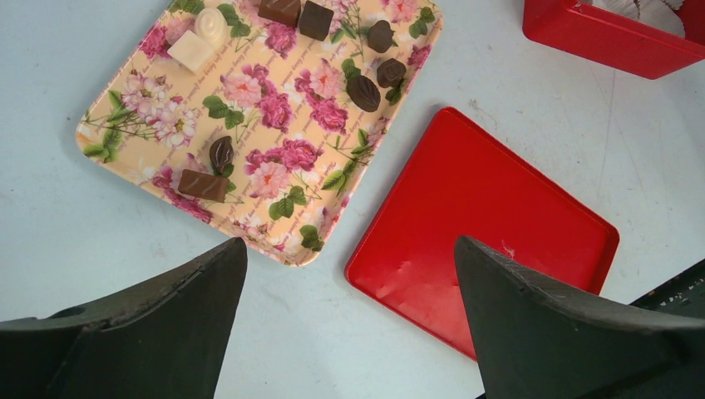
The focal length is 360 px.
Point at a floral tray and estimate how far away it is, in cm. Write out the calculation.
Position in the image: (265, 97)
Edges: (155, 24), (378, 144)
Size in the image = √((378 - 155)² + (144 - 24)²) = 253 px
True size ≈ 21.5 cm
Distance from the camera = focal length · true size / size in the image = 360 · 21.5 / 253 = 30.6 cm
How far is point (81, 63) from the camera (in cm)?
29.1
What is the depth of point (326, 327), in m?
0.31
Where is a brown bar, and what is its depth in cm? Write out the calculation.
Position in the image: (204, 186)
Edges: (180, 181), (226, 190)
Size in the image = √((226 - 180)² + (190 - 181)²) = 47 px
True size ≈ 3.7 cm
Distance from the camera = focal length · true size / size in the image = 360 · 3.7 / 47 = 28.3 cm
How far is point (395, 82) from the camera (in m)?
0.34
